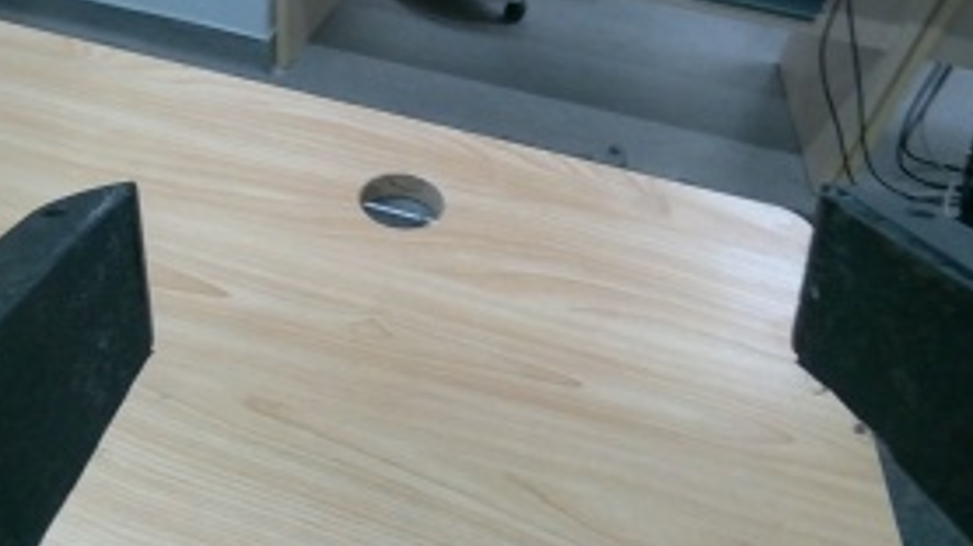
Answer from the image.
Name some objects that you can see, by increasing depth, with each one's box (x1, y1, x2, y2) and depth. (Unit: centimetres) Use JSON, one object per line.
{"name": "black cable", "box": [892, 66, 948, 192], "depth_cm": 159.8}
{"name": "black cable", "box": [896, 63, 962, 175], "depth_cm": 160.7}

